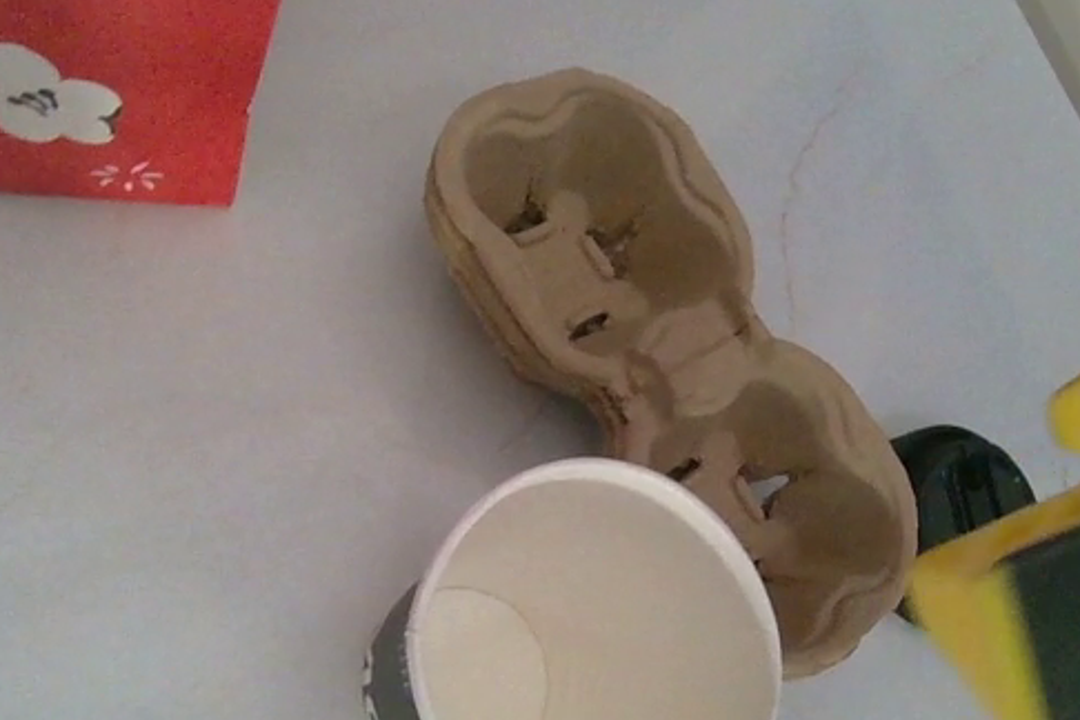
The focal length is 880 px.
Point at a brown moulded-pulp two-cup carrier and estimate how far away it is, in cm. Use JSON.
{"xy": [590, 227], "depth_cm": 33.3}
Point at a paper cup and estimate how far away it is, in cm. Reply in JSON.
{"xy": [574, 676], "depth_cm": 28.2}
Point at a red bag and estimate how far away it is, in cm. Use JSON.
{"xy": [74, 76], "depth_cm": 21.4}
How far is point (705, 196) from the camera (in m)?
0.31
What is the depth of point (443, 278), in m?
0.32
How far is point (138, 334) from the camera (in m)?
0.27
